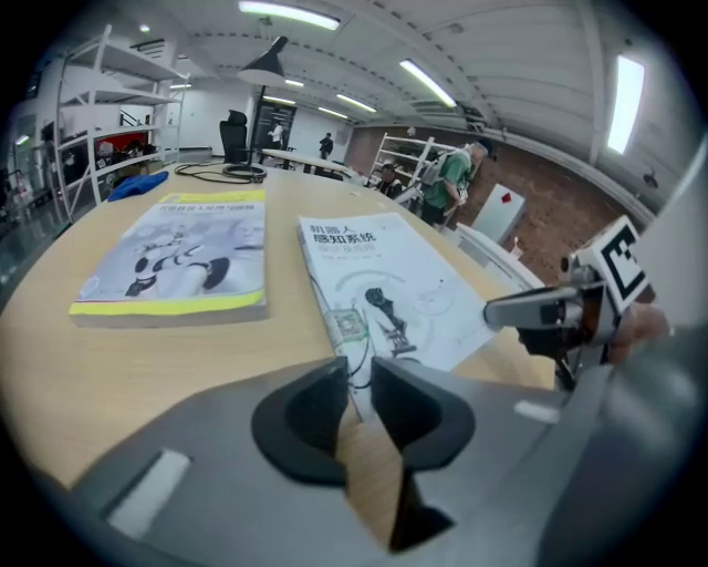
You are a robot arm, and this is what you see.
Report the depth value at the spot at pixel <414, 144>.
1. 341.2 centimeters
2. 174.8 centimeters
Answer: 1. 341.2 centimeters
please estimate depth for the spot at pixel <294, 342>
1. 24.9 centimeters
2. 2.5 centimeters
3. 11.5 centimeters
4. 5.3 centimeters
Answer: 3. 11.5 centimeters
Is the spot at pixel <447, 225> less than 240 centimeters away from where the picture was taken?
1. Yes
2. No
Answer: 2. No
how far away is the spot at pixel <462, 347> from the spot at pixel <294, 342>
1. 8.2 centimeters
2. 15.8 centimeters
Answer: 2. 15.8 centimeters
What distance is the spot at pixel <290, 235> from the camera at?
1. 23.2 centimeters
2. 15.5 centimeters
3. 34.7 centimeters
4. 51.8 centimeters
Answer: 1. 23.2 centimeters
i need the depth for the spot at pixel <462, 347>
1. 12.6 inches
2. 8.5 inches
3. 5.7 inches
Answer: 3. 5.7 inches
